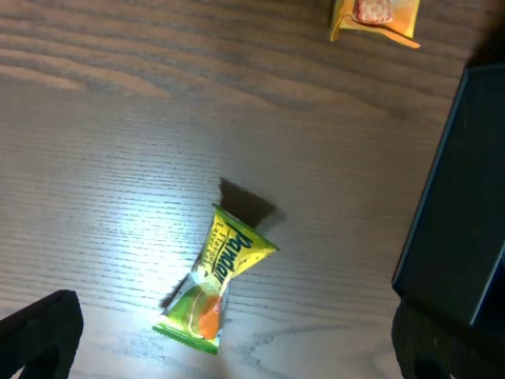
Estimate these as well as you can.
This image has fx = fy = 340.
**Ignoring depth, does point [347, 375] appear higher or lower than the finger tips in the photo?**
In the photo, point [347, 375] appears lower than the finger tips.

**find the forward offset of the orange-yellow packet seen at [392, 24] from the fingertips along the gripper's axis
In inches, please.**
Close to 6.5in.

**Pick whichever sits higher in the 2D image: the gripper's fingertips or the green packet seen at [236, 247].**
In the 2D image, the green packet seen at [236, 247] appears higher than the gripper's fingertips.

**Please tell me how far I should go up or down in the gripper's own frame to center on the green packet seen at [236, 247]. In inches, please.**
Go 2.7in down.

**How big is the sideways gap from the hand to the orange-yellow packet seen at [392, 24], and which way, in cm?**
Roughly 9.9cm to the right.

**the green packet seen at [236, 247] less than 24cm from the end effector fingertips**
Yes.

